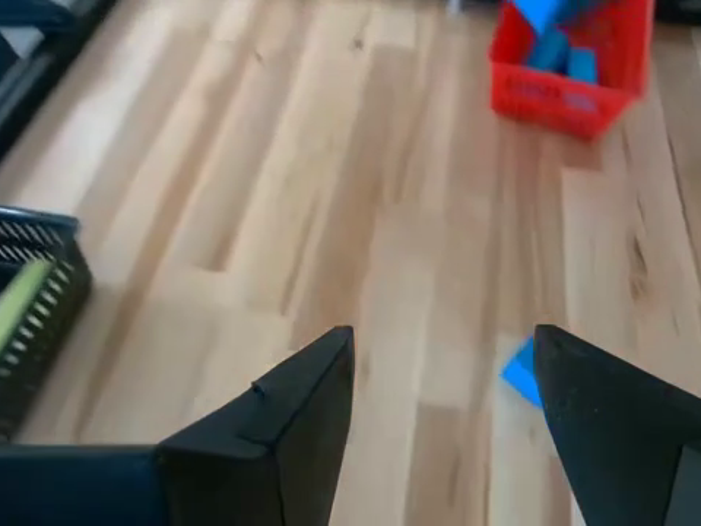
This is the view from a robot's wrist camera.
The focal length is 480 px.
- When laying out callouts, which side of the blue block at (519, 367), left or right, is nearer the gripper?
- Left
- For someone behind the camera facing the same way, is the blue block at (519, 367) on their right-hand side?
- Yes
